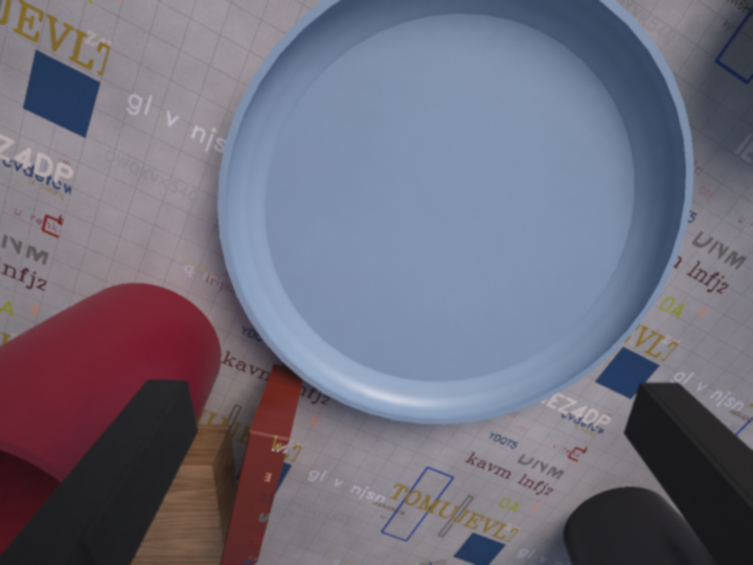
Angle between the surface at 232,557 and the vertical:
90 degrees
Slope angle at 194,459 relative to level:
89 degrees
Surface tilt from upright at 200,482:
90 degrees
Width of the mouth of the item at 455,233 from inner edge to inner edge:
20 cm
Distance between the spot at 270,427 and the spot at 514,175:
16 cm
